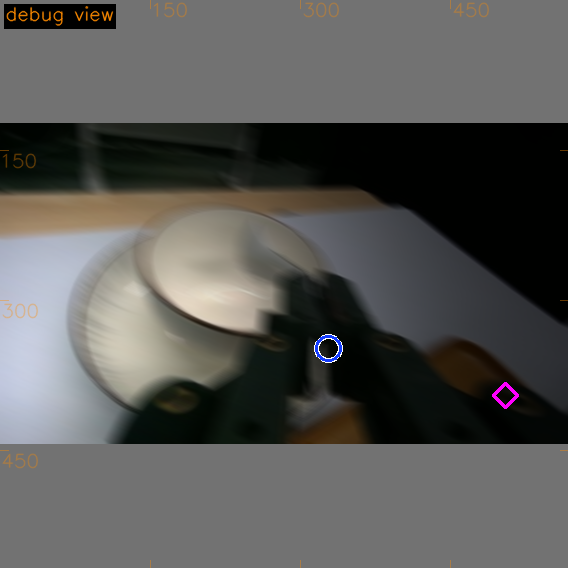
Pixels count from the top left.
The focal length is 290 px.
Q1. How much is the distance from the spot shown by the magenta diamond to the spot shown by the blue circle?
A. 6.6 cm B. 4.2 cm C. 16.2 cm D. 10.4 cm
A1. B.

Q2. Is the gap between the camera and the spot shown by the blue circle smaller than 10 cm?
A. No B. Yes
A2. B.

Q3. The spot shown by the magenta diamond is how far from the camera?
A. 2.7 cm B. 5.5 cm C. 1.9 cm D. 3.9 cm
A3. B.

